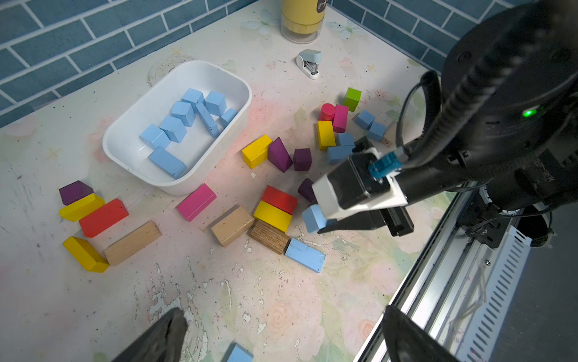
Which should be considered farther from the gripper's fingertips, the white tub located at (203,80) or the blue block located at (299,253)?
the white tub

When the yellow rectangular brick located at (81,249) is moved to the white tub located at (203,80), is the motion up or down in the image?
up

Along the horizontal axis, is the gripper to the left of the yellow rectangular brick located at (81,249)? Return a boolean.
false

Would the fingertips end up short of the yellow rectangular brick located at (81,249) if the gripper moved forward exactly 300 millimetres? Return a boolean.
false

